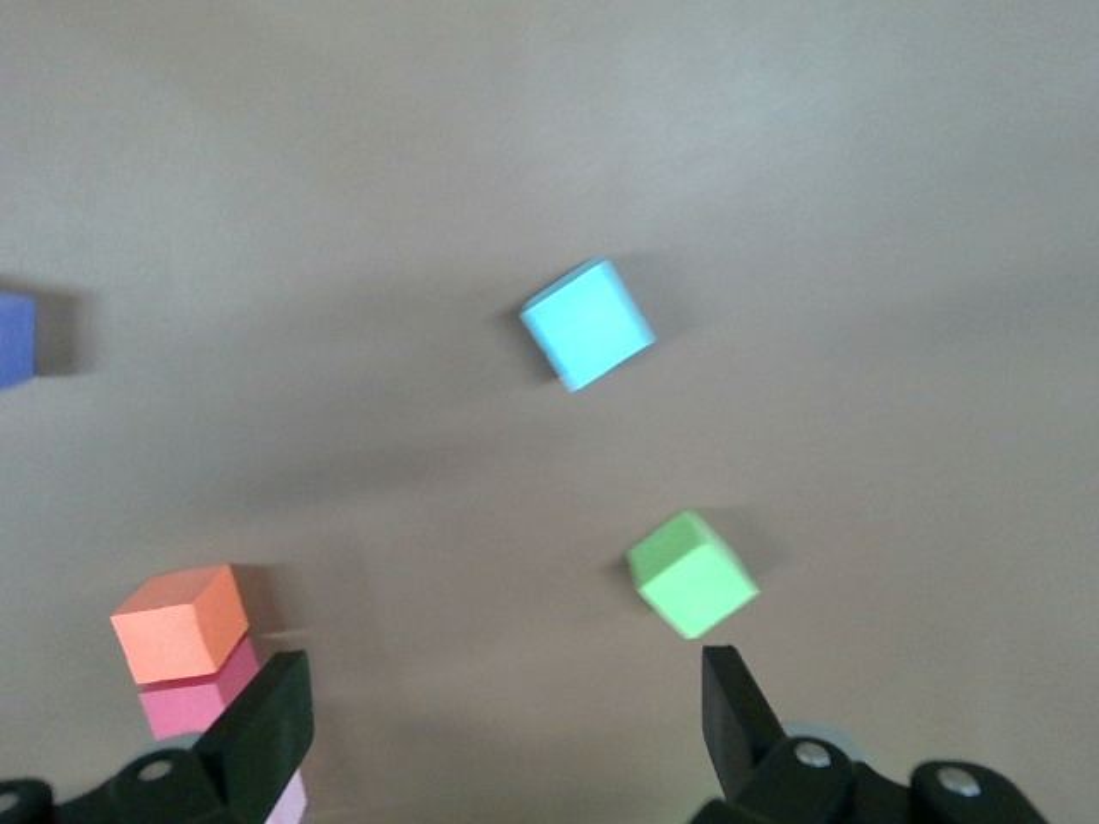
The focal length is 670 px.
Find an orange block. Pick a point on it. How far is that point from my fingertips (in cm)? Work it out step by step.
Where the fingertips would meet: pixel (509, 656), depth: about 16.4 cm
Orange block: pixel (181, 625), depth: about 47.5 cm
Ahead = object depth - fingertip depth = 47.5 - 16.4 = 31.1 cm
Right of the fingertips: about -25.7 cm
Down from the fingertips: about 9.2 cm
Total distance = sqrt(ahead^2 + right^2 + down^2) = sqrt(31.1^2 + (-25.7)^2 + 9.2^2) = 41.4 cm
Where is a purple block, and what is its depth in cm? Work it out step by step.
Position in the image: (18, 308)
Opposite edges: (18, 296), (18, 383)
Apparent size = 383 - 296 = 87 px
Physical size: about 6.1 cm
Distance from the camera = focal length * physical size / apparent size = 670 * 6.1 / 87 = 47.0 cm
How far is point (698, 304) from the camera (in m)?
0.48
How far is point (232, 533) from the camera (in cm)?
52.0
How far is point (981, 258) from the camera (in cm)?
47.0
